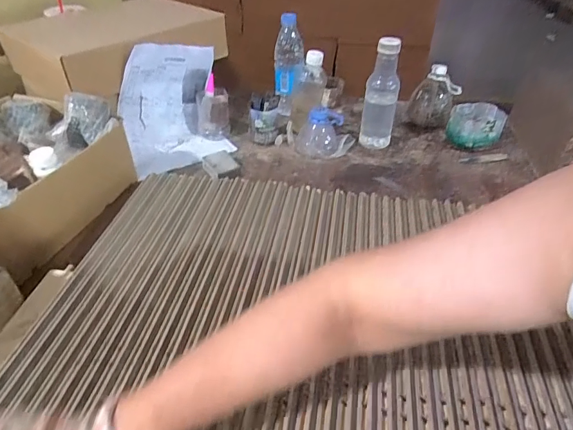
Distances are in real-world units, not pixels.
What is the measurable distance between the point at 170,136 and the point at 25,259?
36.0cm

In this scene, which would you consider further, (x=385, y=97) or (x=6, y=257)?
(x=385, y=97)

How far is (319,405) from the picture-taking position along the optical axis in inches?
15.68

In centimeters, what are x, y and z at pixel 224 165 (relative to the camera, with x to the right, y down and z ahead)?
(-11.4, -9.1, 76.1)

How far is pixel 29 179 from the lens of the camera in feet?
1.93

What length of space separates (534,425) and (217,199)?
480mm

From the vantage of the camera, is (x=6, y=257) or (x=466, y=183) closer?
(x=6, y=257)

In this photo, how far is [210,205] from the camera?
0.64m

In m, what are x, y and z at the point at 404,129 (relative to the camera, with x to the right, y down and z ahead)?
(0.259, -0.188, 0.910)

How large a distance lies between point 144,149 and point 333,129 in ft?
1.25

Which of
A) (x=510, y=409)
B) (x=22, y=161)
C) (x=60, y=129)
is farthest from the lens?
(x=60, y=129)

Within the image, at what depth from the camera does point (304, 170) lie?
78.8cm

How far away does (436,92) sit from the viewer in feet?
2.91

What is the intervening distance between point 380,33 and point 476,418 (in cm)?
199.4

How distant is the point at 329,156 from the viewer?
0.82 meters

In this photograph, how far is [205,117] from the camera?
86.3 centimetres

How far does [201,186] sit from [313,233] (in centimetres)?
20.7

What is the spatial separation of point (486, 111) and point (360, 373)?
0.66 m

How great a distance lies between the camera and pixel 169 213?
24.39 inches

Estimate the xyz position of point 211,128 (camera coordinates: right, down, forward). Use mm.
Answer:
(-158, -183, 875)

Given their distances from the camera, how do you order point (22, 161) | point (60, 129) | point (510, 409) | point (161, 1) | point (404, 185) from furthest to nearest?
point (161, 1) > point (404, 185) > point (60, 129) > point (22, 161) > point (510, 409)

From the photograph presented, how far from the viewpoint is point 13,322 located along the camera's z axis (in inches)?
18.89

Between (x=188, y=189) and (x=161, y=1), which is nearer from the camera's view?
(x=188, y=189)
